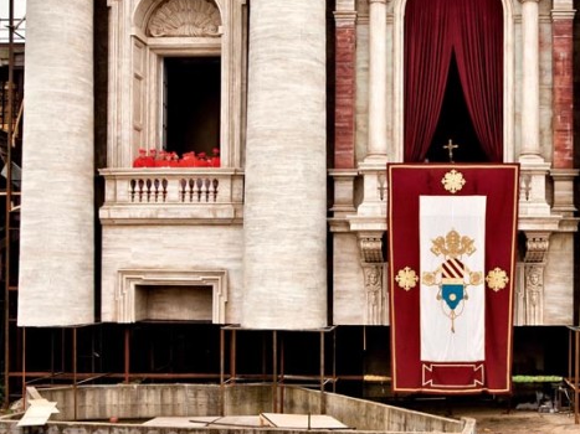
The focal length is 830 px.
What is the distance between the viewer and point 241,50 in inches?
995

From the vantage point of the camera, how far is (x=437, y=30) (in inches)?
946

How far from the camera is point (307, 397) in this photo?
875 inches

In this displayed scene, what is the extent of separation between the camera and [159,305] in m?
25.5

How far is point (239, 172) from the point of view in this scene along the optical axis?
80.0 ft

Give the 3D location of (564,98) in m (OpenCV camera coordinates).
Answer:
(7.72, -3.38, 22.85)

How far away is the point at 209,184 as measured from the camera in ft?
81.0

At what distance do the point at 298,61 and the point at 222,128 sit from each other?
324 centimetres

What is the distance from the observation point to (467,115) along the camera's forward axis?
83.3ft

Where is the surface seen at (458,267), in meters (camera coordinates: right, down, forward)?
(4.46, 1.33, 21.68)

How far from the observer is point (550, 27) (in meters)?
23.3

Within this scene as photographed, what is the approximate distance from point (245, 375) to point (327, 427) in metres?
7.07

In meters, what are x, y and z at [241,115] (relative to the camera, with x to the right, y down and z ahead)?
(-1.35, -2.93, 25.00)

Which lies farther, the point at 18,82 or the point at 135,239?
the point at 18,82

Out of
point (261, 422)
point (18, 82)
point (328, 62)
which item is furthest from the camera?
point (18, 82)

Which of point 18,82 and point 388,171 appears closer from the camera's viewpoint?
point 388,171

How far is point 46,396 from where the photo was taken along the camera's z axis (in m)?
23.4

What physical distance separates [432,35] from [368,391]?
1084 cm

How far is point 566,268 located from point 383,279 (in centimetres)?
521

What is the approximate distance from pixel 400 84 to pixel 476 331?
24.6ft

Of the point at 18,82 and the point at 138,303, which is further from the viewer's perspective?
the point at 18,82

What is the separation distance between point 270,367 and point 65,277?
21.8 ft

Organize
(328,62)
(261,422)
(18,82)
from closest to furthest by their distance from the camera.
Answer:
1. (261,422)
2. (328,62)
3. (18,82)
